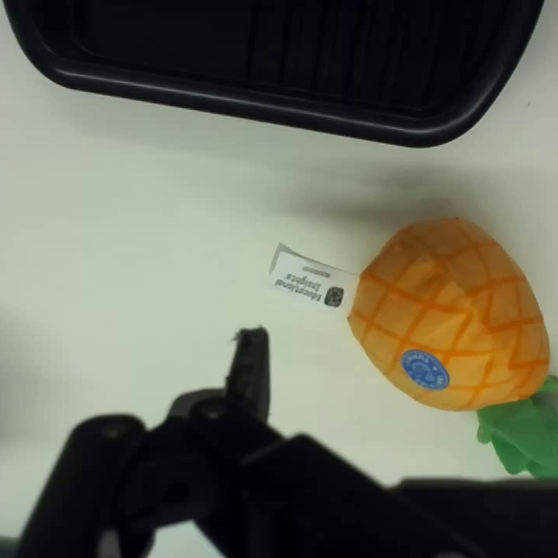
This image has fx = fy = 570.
the white tag at (309, 280) range from camera = 12.8 in
sensor-to-round orange pineapple toy distance = 8.7 in
the round orange pineapple toy width across = 3.5 in
distance the white tag at (309, 280) to the round orange pineapple toy at (447, 326) = 4.7 in
